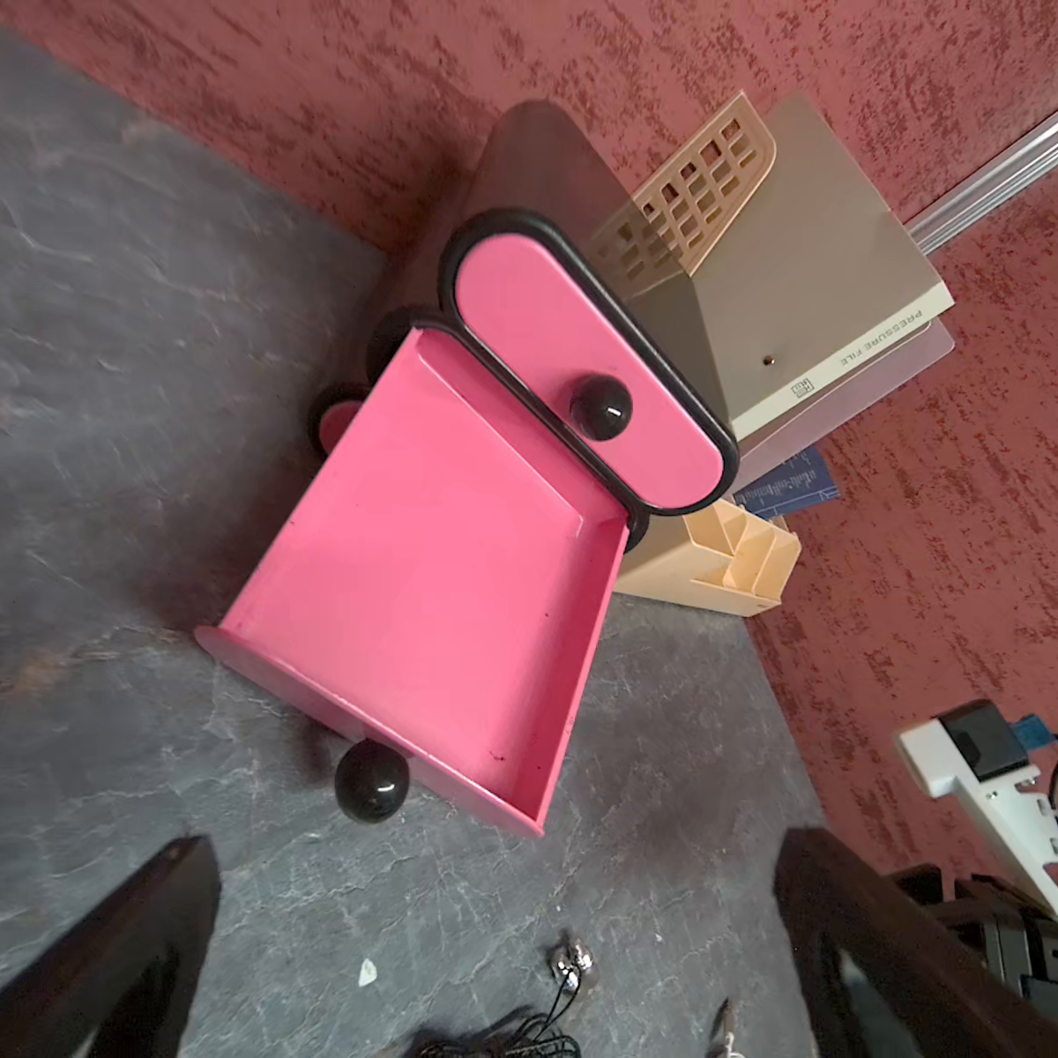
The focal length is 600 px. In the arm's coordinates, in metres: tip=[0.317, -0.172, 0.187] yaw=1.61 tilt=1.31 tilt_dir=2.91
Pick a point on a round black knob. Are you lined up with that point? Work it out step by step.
Round black knob: at (374, 777)
Going straight down, the gripper lands at: (118, 977)
Error right in the image ≈ 0.057 m
Error up in the image ≈ 0.062 m
Image right, in the arm's axes = (cos(yaw), sin(yaw)) = (cos(1.61), sin(1.61)) = (-0.039, 0.999)
Image up, in the arm's axes = (-sin(yaw), cos(yaw)) = (-0.999, -0.039)
Move = error right · image right + error up · image up = 0.057 · (-0.039, 0.999) + 0.062 · (-0.999, -0.039) = (-0.064, 0.055) m
Target = tip + move = (0.317, -0.172) + (-0.064, 0.055) = (0.253, -0.117) m
Distance to move = √((-0.064)² + 0.055²) = 0.084 m
Lined up (within 0.02 m)? 0.084 ≥ 0.02, so no
